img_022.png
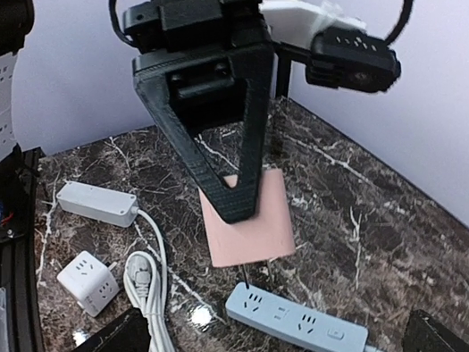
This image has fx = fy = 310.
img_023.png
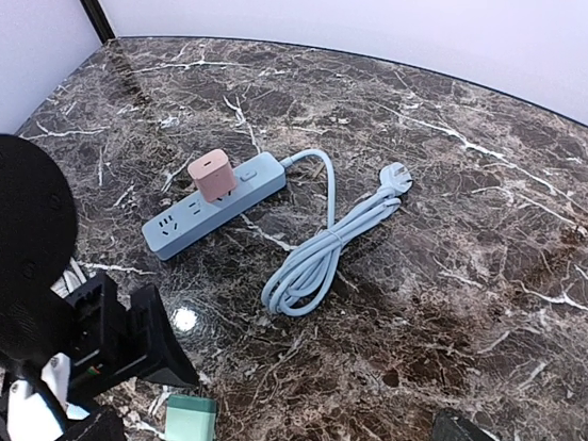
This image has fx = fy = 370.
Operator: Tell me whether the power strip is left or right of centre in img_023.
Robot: left
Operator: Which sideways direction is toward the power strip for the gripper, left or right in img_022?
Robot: right
